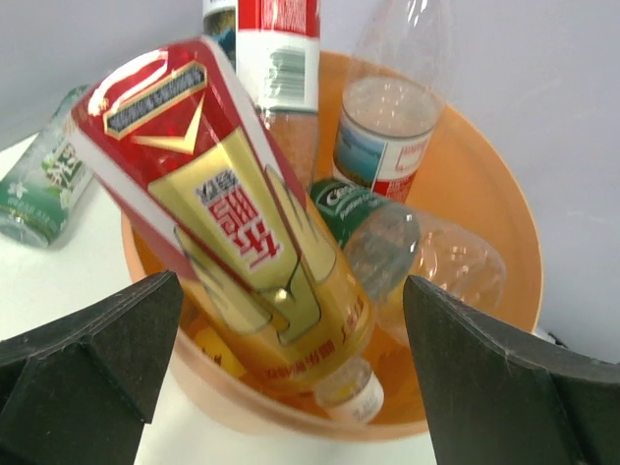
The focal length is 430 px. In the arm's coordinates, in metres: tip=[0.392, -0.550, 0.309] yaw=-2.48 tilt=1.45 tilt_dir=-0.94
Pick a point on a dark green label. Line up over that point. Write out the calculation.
Dark green label: at (345, 202)
Spot straight below the gripper: (281, 296)
Offset right in the image ≈ 0.041 m
Offset up in the image ≈ 0.077 m
Image right, in the arm's axes = (cos(yaw), sin(yaw)) = (cos(-2.48), sin(-2.48)) = (-0.789, -0.614)
Image up, in the arm's axes = (-sin(yaw), cos(yaw)) = (0.614, -0.789)
Move = offset right × image right + offset up × image up = 0.041 × (-0.789, -0.614) + 0.077 × (0.614, -0.789) = (0.015, -0.086) m
Target = tip + move = (0.392, -0.550) + (0.015, -0.086) = (0.407, -0.636) m
Distance to move = √(0.015² + (-0.086)²) = 0.087 m
Lined up to begin with (within 0.02 m)? 0.087 ≥ 0.02, so no
